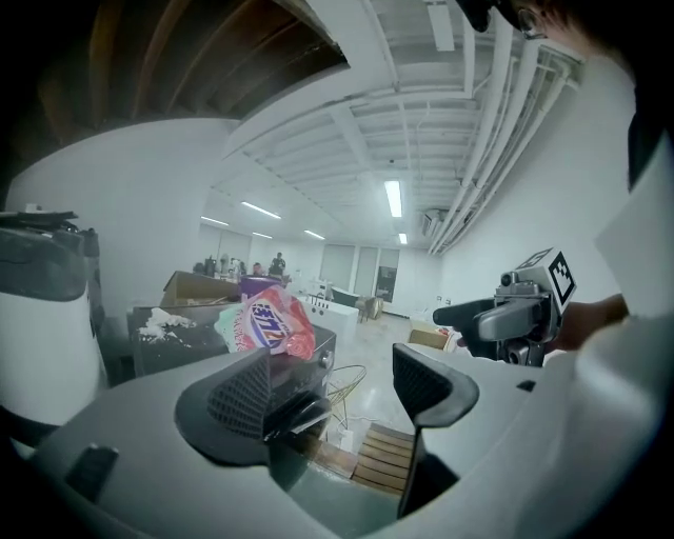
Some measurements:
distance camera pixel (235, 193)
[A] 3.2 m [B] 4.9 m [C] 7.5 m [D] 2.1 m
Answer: [A] 3.2 m
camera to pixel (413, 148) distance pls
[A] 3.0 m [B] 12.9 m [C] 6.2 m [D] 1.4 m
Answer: [D] 1.4 m
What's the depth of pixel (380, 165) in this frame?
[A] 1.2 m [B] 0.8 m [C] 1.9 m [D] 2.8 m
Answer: [C] 1.9 m
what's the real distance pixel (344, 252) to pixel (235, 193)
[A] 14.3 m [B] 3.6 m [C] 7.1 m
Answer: [B] 3.6 m
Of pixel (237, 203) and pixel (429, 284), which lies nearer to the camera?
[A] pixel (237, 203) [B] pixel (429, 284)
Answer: [A] pixel (237, 203)
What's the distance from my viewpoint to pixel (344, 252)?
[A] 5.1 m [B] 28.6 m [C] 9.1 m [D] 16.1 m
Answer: [A] 5.1 m
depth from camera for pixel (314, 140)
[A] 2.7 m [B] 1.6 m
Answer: [B] 1.6 m
